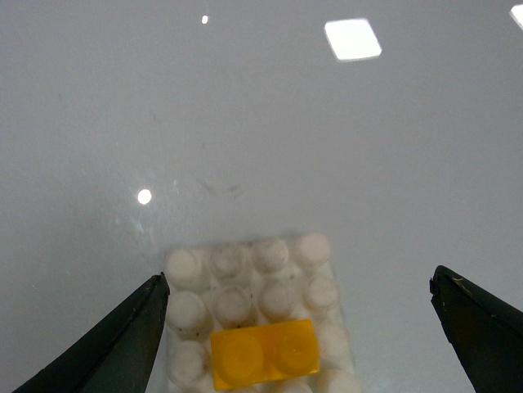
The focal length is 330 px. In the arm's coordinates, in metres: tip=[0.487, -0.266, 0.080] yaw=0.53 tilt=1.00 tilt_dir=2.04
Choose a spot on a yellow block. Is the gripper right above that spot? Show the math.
Yellow block: at (276, 351)
Spot straight below the gripper: (252, 320)
Gap right in the picture ≈ 0.010 m
Gap up in the picture ≈ -0.020 m
Picture right, in the arm's axes = (cos(yaw), sin(yaw)) = (cos(0.53), sin(0.53)) = (0.863, 0.506)
Picture up, in the arm's axes = (-sin(yaw), cos(yaw)) = (-0.506, 0.863)
Move = gap right * picture right + gap up * picture up = 0.010 * (0.863, 0.506) + (-0.020) * (-0.506, 0.863) = (0.019, -0.012) m
Target = tip + move = (0.487, -0.266) + (0.019, -0.012) = (0.506, -0.278) m
Length of the move = sqrt(0.019^2 + (-0.012)^2) = 0.022 m
Lined up (within 0.02 m)? 0.022 >= 0.02, so no
